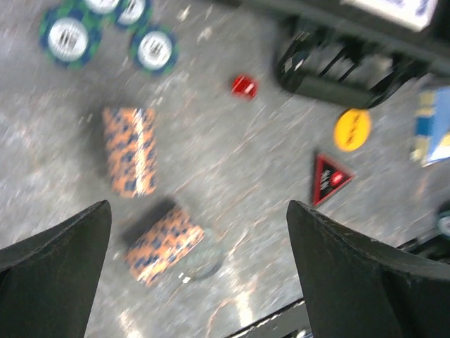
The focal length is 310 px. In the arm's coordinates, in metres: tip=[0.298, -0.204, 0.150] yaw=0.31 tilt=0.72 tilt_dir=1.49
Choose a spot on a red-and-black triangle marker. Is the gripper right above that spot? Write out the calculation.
Red-and-black triangle marker: pixel (333, 175)
Spot straight below the gripper: (158, 164)
Error right in the image ~ 0.204 m
Error up in the image ~ -0.034 m
Image right, in the arm's axes = (cos(yaw), sin(yaw)) = (cos(0.31), sin(0.31)) = (0.952, 0.305)
Image up, in the arm's axes = (-sin(yaw), cos(yaw)) = (-0.305, 0.952)
Move = error right * image right + error up * image up = 0.204 * (0.952, 0.305) + (-0.034) * (-0.305, 0.952) = (0.205, 0.030) m
Target = tip + move = (0.298, -0.204) + (0.205, 0.030) = (0.503, -0.174) m
Distance to move = sqrt(0.205**2 + 0.030**2) = 0.207 m
Lined up (within 0.02 m)? 0.207 >= 0.02, so no
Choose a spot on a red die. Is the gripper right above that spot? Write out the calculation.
Red die: pixel (245, 88)
Spot straight below the gripper: (158, 164)
Error right in the image ~ 0.088 m
Error up in the image ~ 0.061 m
Image right, in the arm's axes = (cos(yaw), sin(yaw)) = (cos(0.31), sin(0.31)) = (0.952, 0.305)
Image up, in the arm's axes = (-sin(yaw), cos(yaw)) = (-0.305, 0.952)
Move = error right * image right + error up * image up = 0.088 * (0.952, 0.305) + 0.061 * (-0.305, 0.952) = (0.065, 0.085) m
Target = tip + move = (0.298, -0.204) + (0.065, 0.085) = (0.363, -0.119) m
Distance to move = sqrt(0.065**2 + 0.085**2) = 0.107 m
Lined up (within 0.02 m)? 0.107 >= 0.02, so no
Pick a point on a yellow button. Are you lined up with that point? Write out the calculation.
Yellow button: pixel (354, 123)
Spot straight below the gripper: (158, 164)
Error right in the image ~ 0.229 m
Error up in the image ~ 0.024 m
Image right, in the arm's axes = (cos(yaw), sin(yaw)) = (cos(0.31), sin(0.31)) = (0.952, 0.305)
Image up, in the arm's axes = (-sin(yaw), cos(yaw)) = (-0.305, 0.952)
Move = error right * image right + error up * image up = 0.229 * (0.952, 0.305) + 0.024 * (-0.305, 0.952) = (0.211, 0.093) m
Target = tip + move = (0.298, -0.204) + (0.211, 0.093) = (0.509, -0.111) m
Distance to move = sqrt(0.211**2 + 0.093**2) = 0.231 m
Lined up (within 0.02 m)? 0.231 >= 0.02, so no
